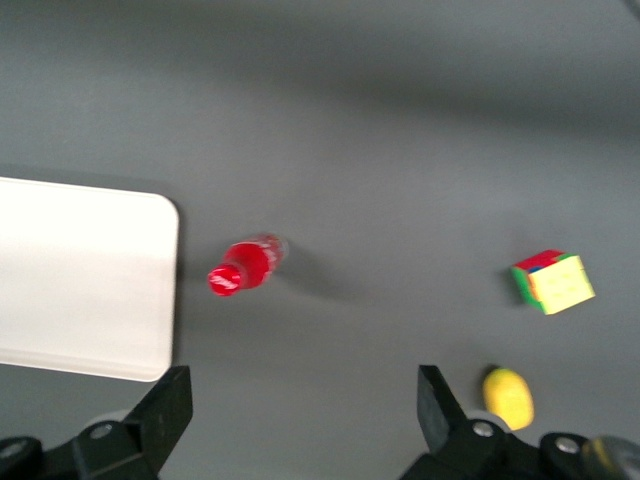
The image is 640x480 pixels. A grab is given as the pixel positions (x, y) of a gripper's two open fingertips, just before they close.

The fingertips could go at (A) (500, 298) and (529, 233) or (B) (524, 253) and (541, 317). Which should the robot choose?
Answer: B

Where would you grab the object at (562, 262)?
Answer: [[536, 247], [557, 313]]

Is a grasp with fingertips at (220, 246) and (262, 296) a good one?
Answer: Yes

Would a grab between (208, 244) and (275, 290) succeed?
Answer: Yes

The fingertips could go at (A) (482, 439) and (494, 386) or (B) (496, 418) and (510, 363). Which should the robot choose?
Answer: B

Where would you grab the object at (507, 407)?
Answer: [[500, 422], [510, 365]]

